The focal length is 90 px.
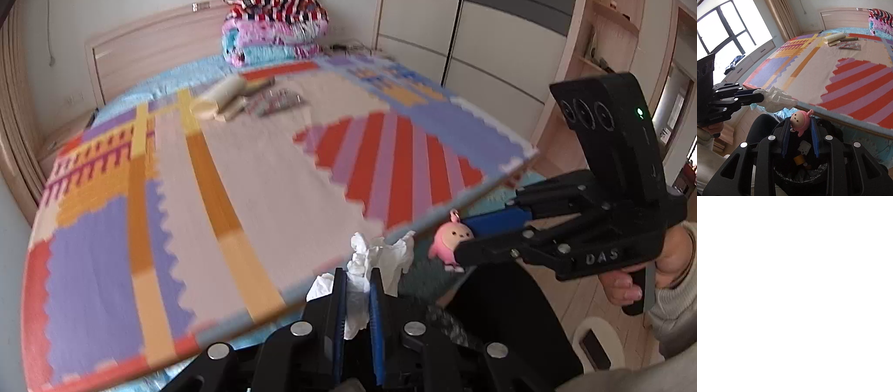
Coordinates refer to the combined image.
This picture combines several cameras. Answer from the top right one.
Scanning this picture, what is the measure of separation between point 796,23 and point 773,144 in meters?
2.36

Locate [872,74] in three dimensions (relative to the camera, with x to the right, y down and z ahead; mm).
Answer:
(188, -59, 162)

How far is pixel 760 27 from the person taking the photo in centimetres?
139.7

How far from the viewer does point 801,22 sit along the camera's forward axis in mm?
1688

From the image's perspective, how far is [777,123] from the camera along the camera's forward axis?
512 millimetres

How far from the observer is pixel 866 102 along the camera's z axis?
137 mm

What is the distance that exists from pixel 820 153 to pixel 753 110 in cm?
155.1

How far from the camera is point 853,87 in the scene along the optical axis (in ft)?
0.55

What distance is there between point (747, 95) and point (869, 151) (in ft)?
1.50

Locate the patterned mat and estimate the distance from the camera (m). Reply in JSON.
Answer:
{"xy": [832, 72], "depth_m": 0.219}

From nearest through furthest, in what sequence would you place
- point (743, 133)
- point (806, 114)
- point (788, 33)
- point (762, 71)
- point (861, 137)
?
point (806, 114) < point (861, 137) < point (762, 71) < point (743, 133) < point (788, 33)

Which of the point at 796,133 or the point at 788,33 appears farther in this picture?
the point at 788,33

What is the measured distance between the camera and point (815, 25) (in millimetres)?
1612

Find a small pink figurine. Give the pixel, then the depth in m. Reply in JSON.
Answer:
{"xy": [800, 120], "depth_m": 0.112}

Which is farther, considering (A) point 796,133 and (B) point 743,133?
(B) point 743,133

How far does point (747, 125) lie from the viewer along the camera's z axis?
127.1 cm

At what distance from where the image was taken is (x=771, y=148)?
0.226ft

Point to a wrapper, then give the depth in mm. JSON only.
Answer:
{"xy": [849, 45], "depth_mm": 255}

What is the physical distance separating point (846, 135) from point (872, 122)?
0.26 meters

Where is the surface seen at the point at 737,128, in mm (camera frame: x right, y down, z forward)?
(-994, 514, 1312)
